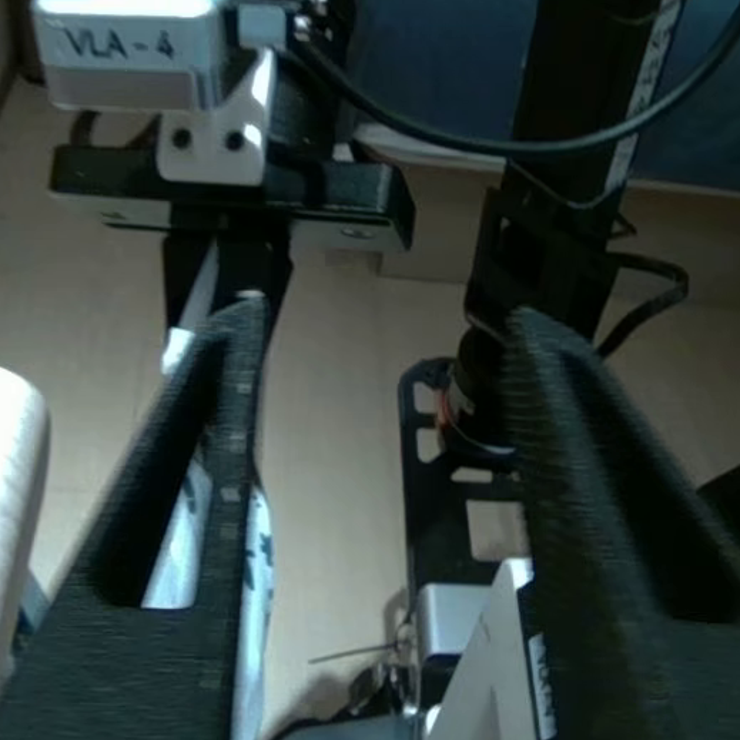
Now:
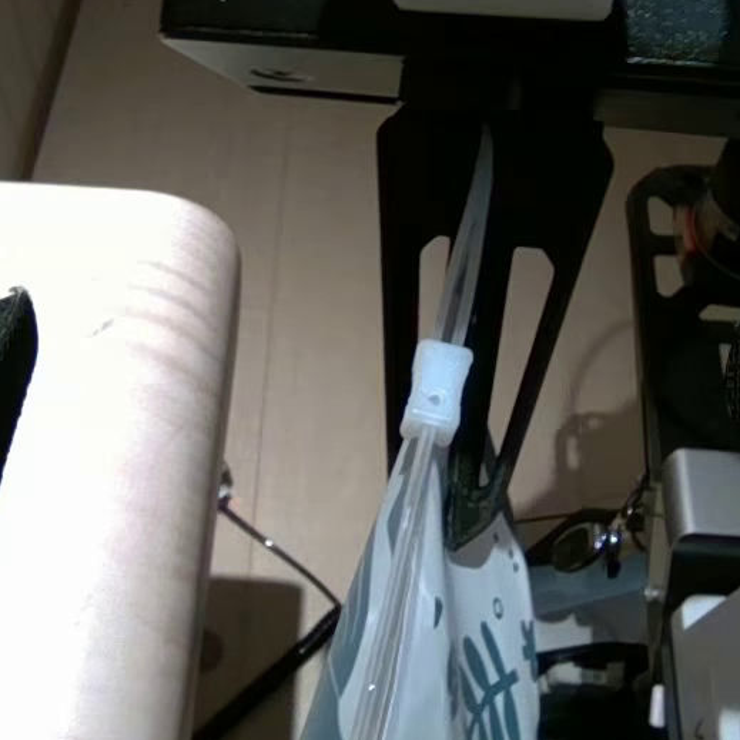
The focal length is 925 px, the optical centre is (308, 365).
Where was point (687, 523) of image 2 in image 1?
[433, 645]
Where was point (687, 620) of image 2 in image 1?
[429, 727]
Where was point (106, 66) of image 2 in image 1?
out of view
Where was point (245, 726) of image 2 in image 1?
out of view
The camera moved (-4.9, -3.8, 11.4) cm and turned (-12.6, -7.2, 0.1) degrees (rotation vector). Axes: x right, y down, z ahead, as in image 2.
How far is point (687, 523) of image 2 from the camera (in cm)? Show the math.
In image 1: (433, 645)
Lens distortion: small
Without the rotation = (433, 645) rotated by (12.6, 7.2, -0.1) degrees = (547, 437)
Shift in x = 547 - 687 = -140 px
Pixels from centre = 547 - 308 = 239 px
Depth = (focal length * move right - pixels from centre * move ahead) / shift = (925 * (-4.9) - 239 * 11.4) / (-140) = (-4532.5 - 2724.6) / (-140) = -7257.1 / (-140) = 51.8 cm
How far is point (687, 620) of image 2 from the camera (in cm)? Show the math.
In image 1: (429, 727)
Lens distortion: small
Without the rotation = (429, 727) rotated by (12.6, 7.2, -0.1) degrees = (540, 513)
Shift in x = 540 - 687 = -147 px
Pixels from centre = 540 - 308 = 232 px
Depth = (focal length * move right - pixels from centre * move ahead) / shift = (925 * (-4.9) - 232 * 11.4) / (-147) = (-4532.5 - 2644.8) / (-147) = -7177.3 / (-147) = 48.8 cm
